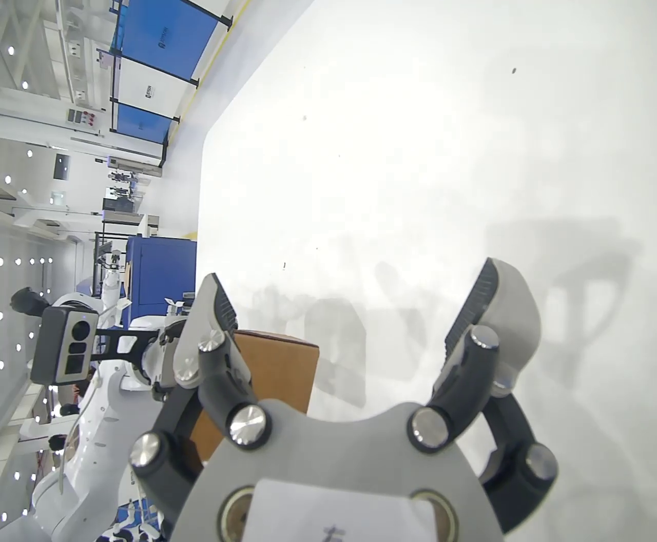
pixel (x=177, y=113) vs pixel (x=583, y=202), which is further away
Pixel (x=177, y=113)
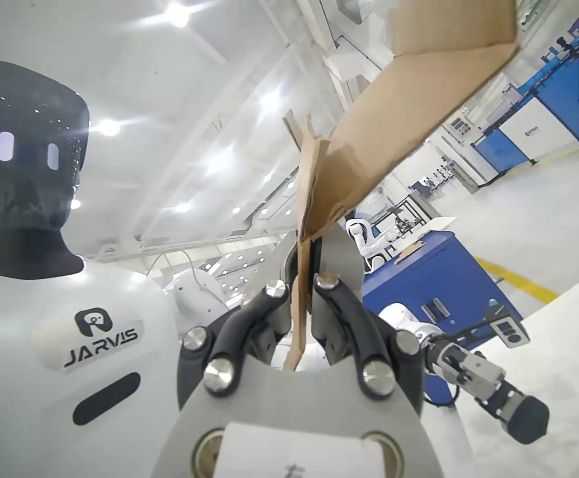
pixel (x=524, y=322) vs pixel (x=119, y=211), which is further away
Pixel (x=119, y=211)
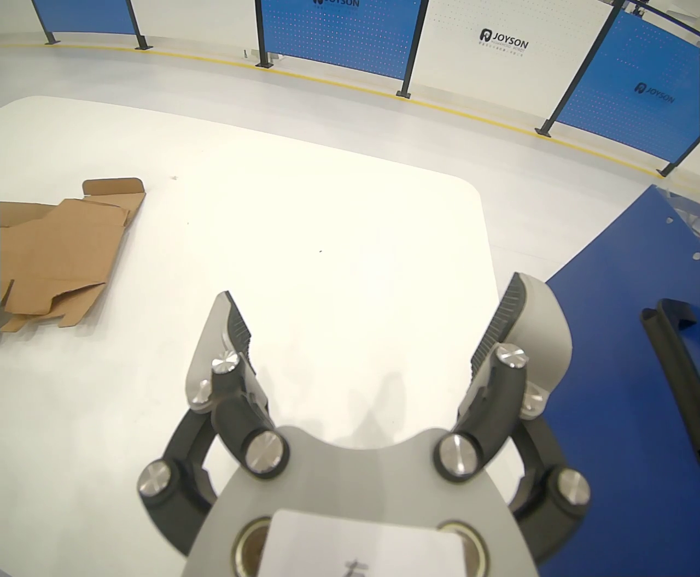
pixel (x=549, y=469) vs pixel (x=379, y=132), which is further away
Pixel (x=379, y=132)
